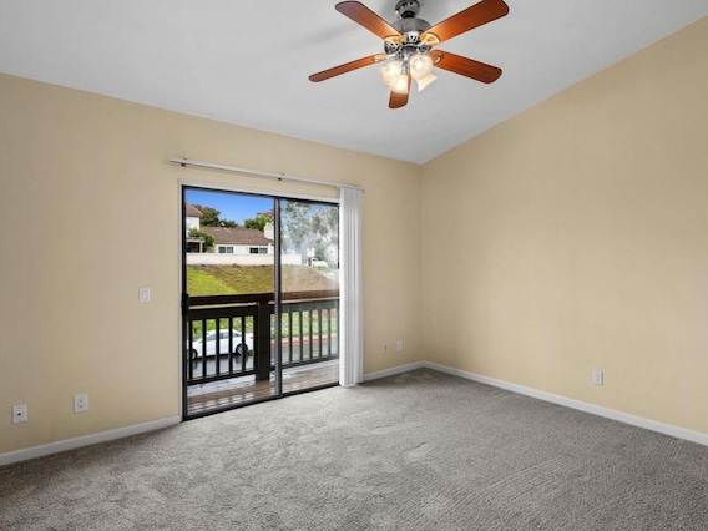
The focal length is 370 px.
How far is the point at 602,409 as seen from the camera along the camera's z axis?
3.26 meters

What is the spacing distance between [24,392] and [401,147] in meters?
4.10

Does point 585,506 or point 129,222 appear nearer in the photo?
point 585,506

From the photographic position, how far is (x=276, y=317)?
12.9ft

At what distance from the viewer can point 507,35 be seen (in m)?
2.70

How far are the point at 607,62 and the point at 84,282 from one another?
15.0ft

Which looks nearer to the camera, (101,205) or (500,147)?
(101,205)

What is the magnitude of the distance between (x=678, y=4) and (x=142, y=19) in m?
3.54

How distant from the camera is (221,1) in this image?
2.18 metres

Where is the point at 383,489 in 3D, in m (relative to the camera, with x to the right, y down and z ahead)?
(0.18, 1.34, 2.23)

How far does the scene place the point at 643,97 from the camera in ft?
9.89

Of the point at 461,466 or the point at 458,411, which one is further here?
the point at 458,411

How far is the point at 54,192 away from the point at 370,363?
340 centimetres

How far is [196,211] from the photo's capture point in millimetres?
3462

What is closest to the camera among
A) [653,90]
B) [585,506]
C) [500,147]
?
[585,506]

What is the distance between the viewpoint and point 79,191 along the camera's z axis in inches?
111

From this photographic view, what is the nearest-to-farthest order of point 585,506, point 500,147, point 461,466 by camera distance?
point 585,506
point 461,466
point 500,147

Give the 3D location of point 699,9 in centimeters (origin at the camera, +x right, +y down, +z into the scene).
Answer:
(245, -181, 262)

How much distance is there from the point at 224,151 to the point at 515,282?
3.21m

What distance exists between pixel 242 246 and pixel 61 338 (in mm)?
1599

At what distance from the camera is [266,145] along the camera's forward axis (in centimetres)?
372

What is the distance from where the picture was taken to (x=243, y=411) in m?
3.45

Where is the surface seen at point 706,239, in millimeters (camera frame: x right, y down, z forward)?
(2590, -188, 2722)
